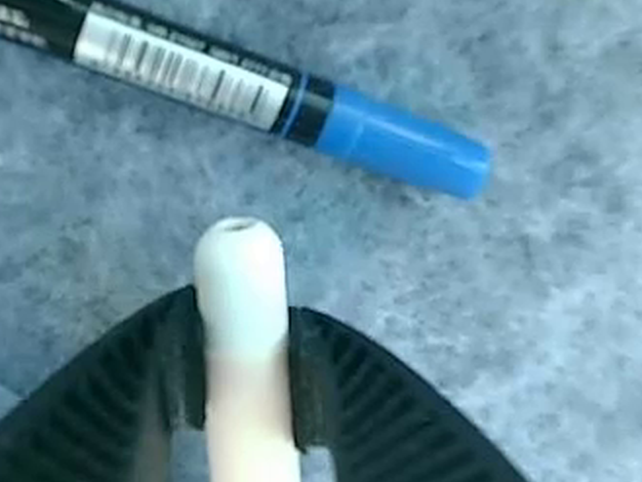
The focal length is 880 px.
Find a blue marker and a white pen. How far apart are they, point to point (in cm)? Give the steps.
Blue marker: at (106, 41), depth ≈ 11.5 cm
White pen: at (242, 270), depth ≈ 11.4 cm
Difference in the image plane ≈ 3.5 cm
Depth difference = 11.5 − 11.4 = 0.1 cm
Straight-line distance = √(difference in the image plane² + depth difference²) = √(3.5² + 0.1²) = 3.5 cm
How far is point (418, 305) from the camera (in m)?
0.14
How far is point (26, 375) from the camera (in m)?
0.13
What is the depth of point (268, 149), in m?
0.13
